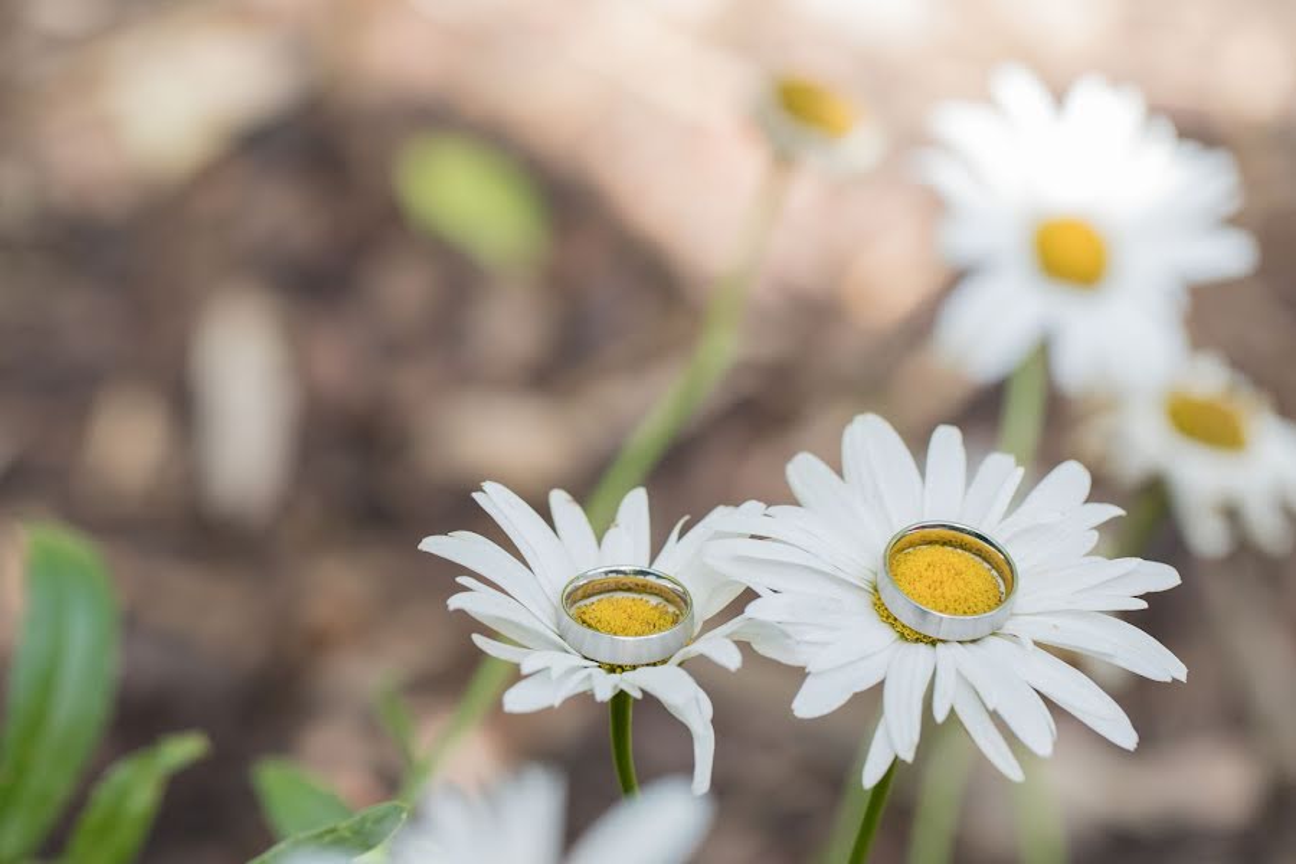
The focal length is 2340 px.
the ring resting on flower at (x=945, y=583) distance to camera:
0.35 m
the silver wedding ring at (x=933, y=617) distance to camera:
0.34 m
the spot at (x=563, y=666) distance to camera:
0.33 m
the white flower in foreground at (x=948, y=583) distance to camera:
0.35 m
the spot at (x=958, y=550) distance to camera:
0.35 m
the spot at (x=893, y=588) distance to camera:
0.35 m
